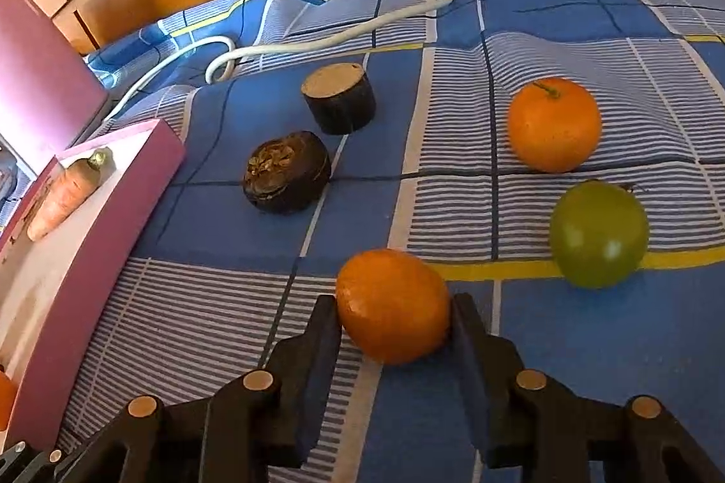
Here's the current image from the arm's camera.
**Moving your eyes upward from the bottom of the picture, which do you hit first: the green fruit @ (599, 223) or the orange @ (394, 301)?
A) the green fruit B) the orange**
B) the orange

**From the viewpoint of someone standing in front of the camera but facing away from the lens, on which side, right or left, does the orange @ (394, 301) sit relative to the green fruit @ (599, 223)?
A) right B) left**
B) left

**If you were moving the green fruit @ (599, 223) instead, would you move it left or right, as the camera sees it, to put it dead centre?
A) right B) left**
B) left

